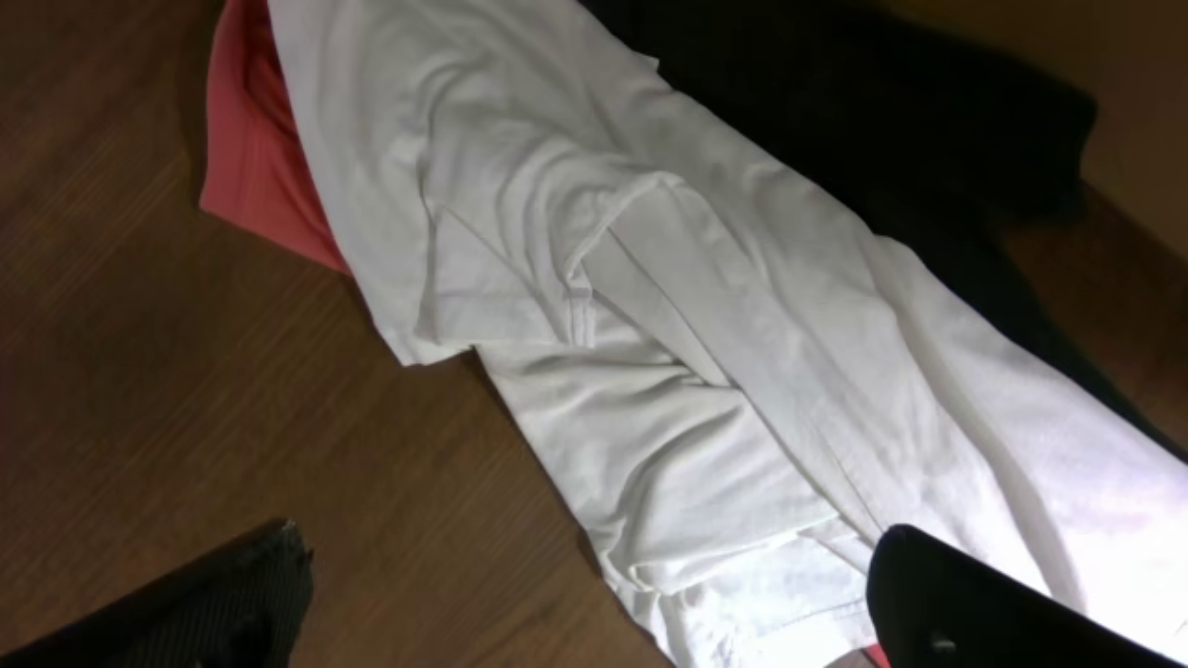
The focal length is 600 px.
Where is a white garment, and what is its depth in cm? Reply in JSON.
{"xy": [773, 401], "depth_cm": 27.9}
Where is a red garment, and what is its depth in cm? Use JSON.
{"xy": [257, 192], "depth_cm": 28.8}
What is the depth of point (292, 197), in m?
0.288
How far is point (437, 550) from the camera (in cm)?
29.2
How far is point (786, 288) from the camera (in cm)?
28.0
